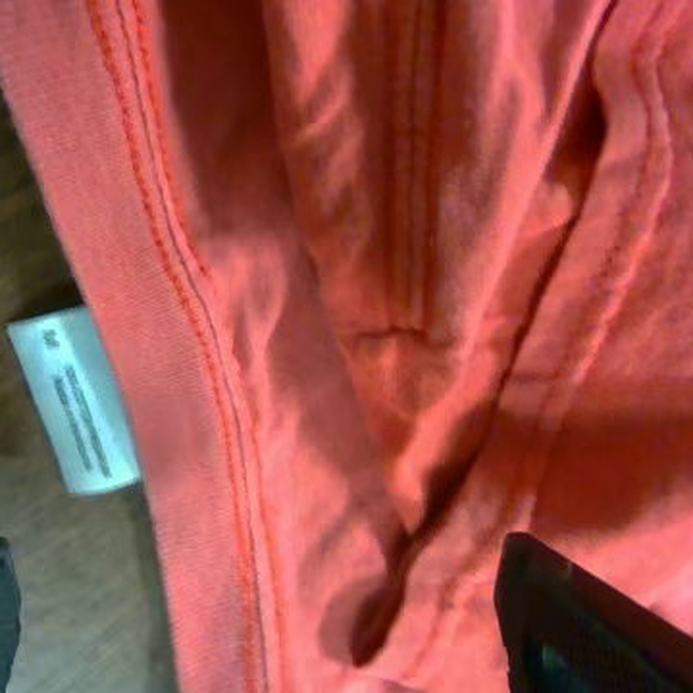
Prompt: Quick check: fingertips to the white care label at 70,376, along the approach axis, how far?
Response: I'd say 0.025 m.

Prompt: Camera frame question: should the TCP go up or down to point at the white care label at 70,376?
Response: The answer is up.

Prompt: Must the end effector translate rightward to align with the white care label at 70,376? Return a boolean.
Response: False

